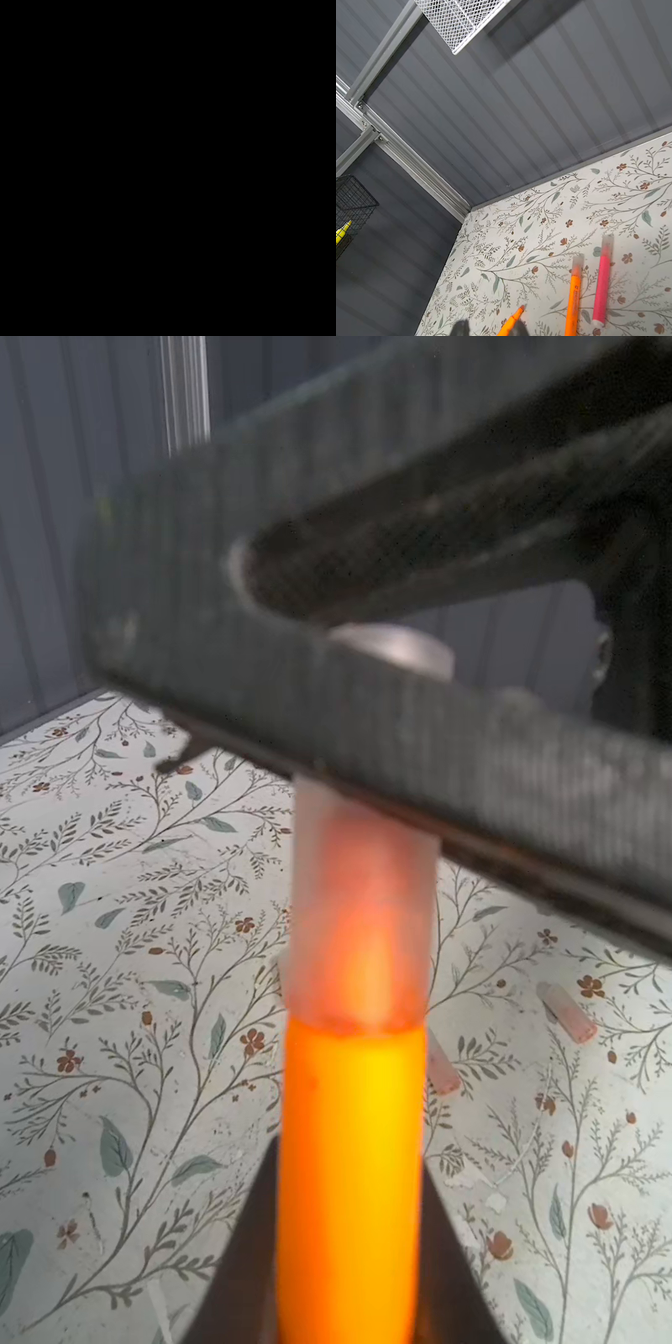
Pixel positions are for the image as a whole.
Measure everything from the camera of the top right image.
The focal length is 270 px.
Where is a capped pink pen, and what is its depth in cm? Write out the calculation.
Location: (601, 282)
Edges: (598, 324), (607, 237)
Apparent size = √((607 − 598)² + (324 − 237)²) = 87 px
Actual size ≈ 12.8 cm
Depth = focal length × actual size ÷ apparent size = 270 × 12.8 ÷ 87 = 39.7 cm
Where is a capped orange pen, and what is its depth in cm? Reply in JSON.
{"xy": [573, 302], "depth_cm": 39.9}
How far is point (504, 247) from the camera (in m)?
0.63
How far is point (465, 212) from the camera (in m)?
0.92
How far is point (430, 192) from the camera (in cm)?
87.0
